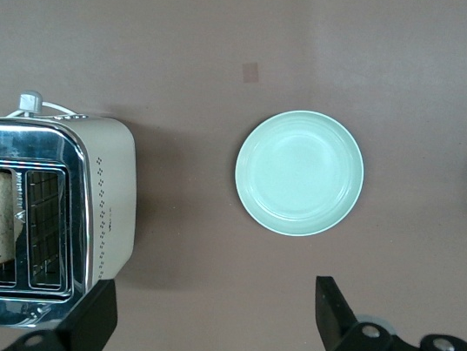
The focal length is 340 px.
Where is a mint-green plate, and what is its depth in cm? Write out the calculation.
Location: (299, 173)
Opposite edges: (236, 173), (363, 173)
Apparent span = 363 - 236 = 127 px
Physical span: about 19.9 cm
Distance = focal length * physical span / apparent span = 340 * 19.9 / 127 = 53.3 cm
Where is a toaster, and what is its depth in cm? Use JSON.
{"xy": [69, 160], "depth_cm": 36.3}
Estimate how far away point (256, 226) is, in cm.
56.0
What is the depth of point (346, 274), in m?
0.570
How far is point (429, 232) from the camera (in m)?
0.557
